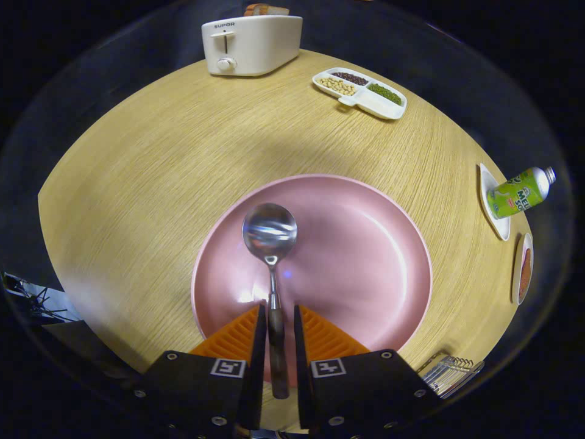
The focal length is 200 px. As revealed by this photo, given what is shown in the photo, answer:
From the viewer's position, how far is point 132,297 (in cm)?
13.7

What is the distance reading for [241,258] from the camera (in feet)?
0.497

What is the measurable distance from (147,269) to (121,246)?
47 millimetres

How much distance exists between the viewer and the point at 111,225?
0.155 metres

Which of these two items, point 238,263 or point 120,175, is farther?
point 120,175

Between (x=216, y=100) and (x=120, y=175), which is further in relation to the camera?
(x=216, y=100)

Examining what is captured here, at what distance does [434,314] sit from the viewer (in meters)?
0.165

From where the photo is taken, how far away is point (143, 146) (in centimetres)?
19.0

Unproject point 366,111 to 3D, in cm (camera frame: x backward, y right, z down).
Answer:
(-24.2, 11.2, -18.6)

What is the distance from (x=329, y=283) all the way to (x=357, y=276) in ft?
0.088

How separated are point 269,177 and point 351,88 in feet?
0.805

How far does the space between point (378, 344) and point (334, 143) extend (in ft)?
0.812

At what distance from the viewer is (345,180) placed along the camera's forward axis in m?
0.158

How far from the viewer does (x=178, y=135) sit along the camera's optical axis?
0.199 meters

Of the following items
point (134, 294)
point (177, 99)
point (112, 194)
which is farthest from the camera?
point (177, 99)

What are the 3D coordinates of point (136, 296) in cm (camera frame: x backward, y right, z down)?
(-13.9, -15.4, 8.6)

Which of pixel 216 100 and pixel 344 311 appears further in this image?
pixel 216 100

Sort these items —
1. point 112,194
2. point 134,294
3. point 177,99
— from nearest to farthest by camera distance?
point 134,294
point 112,194
point 177,99

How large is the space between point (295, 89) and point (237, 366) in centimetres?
35.6

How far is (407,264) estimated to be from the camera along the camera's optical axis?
164mm

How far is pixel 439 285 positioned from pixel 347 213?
0.156 m

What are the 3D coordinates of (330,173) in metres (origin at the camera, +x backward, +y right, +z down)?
(-0.202, 0.040, -0.055)

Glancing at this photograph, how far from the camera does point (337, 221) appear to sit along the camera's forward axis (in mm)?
173
